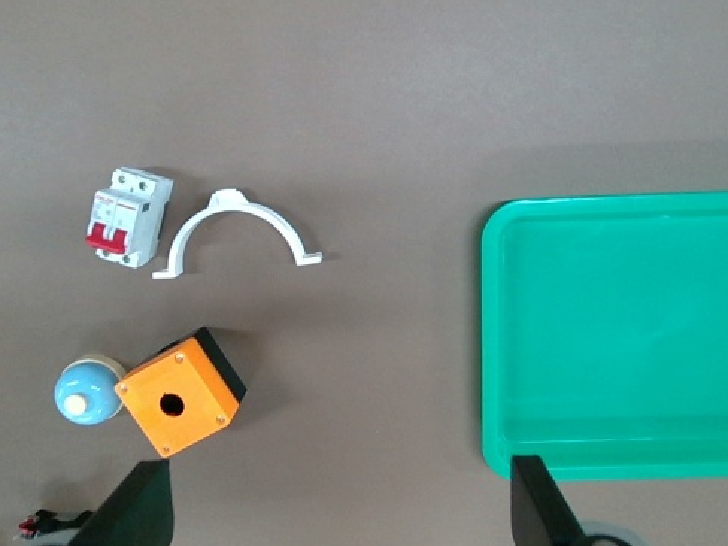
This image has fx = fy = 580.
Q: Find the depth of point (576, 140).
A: About 0.487 metres from the camera.
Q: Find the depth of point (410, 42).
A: About 0.475 metres from the camera.
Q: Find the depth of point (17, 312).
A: About 0.555 metres from the camera.
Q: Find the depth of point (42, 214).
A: About 0.530 metres from the camera.
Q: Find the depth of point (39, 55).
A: About 0.495 metres from the camera.
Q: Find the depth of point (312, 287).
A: About 0.532 metres from the camera.
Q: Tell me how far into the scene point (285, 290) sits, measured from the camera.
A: 0.534 metres, roughly.
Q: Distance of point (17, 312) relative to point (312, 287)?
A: It's about 0.285 metres.
